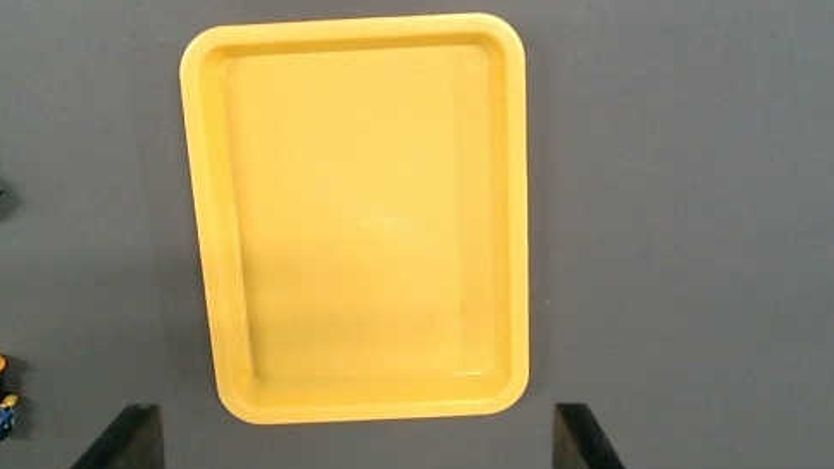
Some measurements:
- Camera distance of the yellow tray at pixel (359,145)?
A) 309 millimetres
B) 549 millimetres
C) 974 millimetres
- B) 549 millimetres
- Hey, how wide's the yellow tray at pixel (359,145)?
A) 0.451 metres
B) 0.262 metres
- B) 0.262 metres
